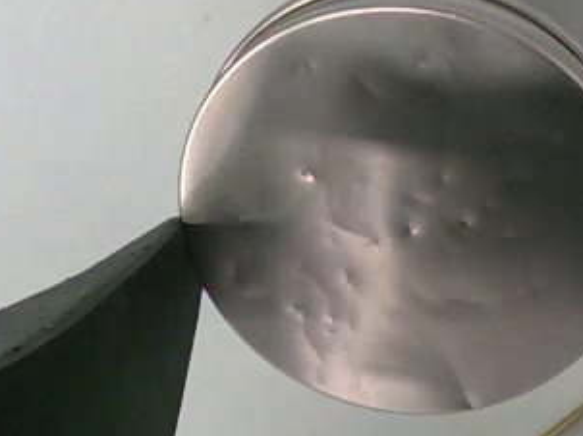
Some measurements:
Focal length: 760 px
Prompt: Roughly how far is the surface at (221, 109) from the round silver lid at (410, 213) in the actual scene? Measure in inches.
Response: About 1.5in.

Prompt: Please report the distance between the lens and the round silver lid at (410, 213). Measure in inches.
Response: About 5.1in.

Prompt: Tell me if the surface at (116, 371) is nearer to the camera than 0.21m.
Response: Yep.

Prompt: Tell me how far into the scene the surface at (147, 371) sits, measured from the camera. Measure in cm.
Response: About 12.5cm.

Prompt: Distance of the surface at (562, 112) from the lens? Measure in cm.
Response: About 11.6cm.

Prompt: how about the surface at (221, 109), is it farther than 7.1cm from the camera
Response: Yep.

